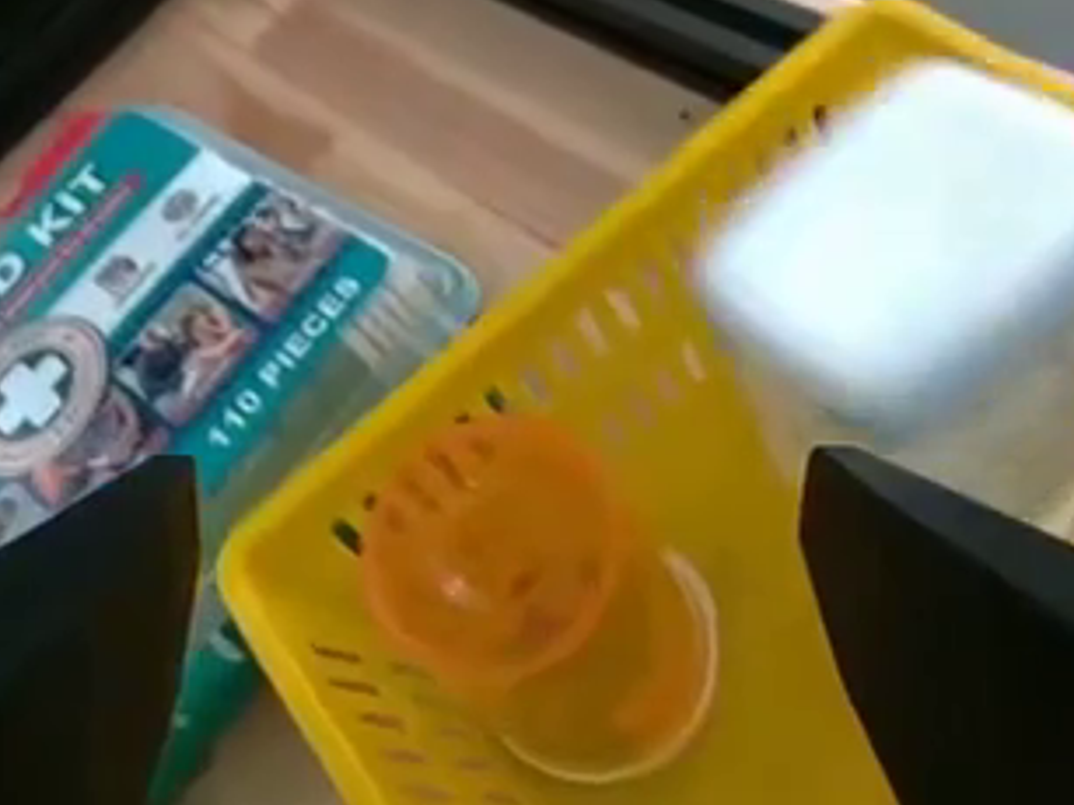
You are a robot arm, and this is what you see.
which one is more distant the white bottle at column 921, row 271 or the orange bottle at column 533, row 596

the orange bottle

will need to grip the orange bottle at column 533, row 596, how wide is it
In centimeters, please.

4.1 centimeters

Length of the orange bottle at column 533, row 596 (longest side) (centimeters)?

6.9 centimeters

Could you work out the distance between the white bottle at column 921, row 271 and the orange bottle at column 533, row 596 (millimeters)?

82 millimeters

